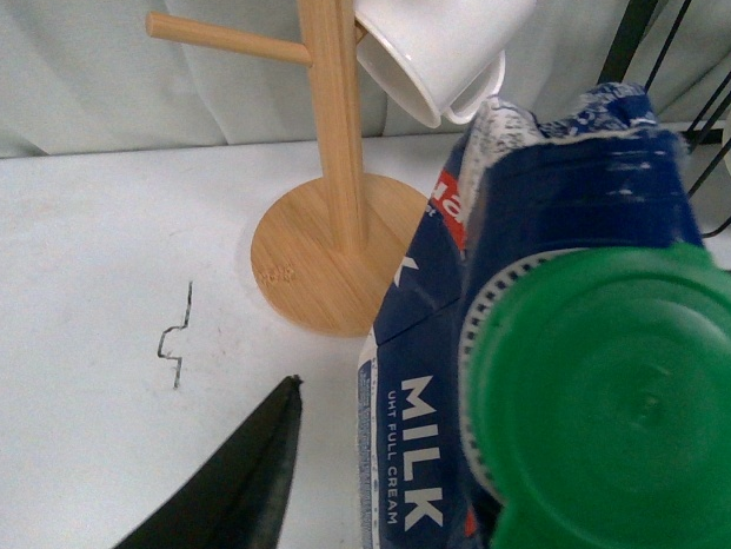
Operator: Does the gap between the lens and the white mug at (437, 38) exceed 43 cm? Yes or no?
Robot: no
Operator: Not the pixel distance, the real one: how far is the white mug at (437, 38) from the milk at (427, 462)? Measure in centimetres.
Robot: 15.5
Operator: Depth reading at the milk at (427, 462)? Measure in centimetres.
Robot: 11.6
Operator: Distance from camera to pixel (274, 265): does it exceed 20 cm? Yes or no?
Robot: yes
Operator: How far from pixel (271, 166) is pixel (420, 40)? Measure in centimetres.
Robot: 19.9
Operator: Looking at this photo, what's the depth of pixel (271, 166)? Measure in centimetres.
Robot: 35.8
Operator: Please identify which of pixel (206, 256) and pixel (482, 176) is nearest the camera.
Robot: pixel (482, 176)
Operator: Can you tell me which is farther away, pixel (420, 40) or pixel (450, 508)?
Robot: pixel (420, 40)
